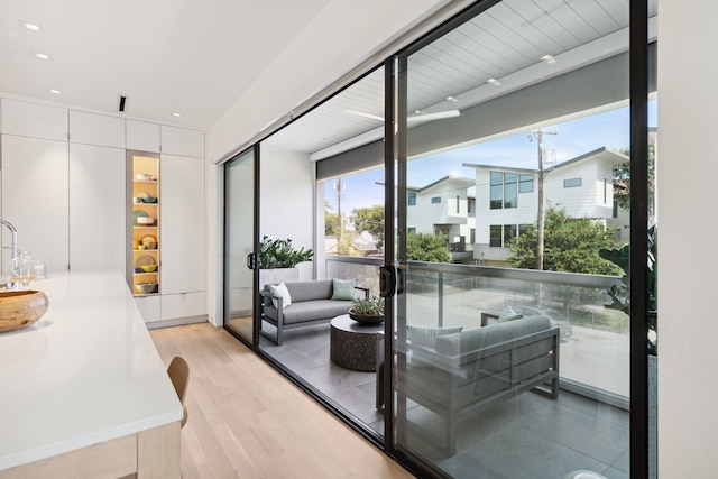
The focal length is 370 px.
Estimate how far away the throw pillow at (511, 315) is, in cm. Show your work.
Opposite edges: (496, 320), (523, 315)
Physical size ≈ 10.9 cm
Size in pixels = √((523 − 496)² + (320 − 315)²) = 27 px
Distance from the camera = focal length × physical size / size in pixels = 370 × 10.9 / 27 = 149.4 cm
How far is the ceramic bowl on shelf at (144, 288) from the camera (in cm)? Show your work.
Opposite edges: (134, 288), (157, 287)
Physical size ≈ 29.2 cm
Size in pixels = √((157 − 134)² + (288 − 287)²) = 23 px
Distance from the camera = focal length × physical size / size in pixels = 370 × 29.2 / 23 = 469.7 cm
